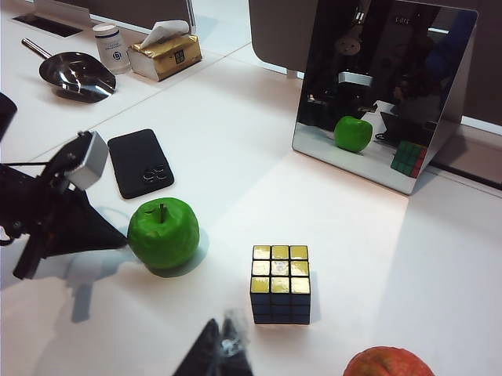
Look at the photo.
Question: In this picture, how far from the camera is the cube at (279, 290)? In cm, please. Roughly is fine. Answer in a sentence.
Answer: The cube at (279, 290) has a depth from the camera of 33 cm.

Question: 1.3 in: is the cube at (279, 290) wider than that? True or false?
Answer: True.

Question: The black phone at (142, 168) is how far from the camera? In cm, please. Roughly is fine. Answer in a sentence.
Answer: The camera sees the black phone at (142, 168) at a depth of 56 cm.

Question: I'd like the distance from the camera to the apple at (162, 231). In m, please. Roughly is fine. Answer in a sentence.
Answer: Seen from the camera, the apple at (162, 231) lies at a depth of 0.38 m.

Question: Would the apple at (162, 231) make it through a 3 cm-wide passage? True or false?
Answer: False.

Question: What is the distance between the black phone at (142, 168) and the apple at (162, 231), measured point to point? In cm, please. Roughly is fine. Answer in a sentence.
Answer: Taking depth into account, the black phone at (142, 168) and the apple at (162, 231) are 21 cm apart.

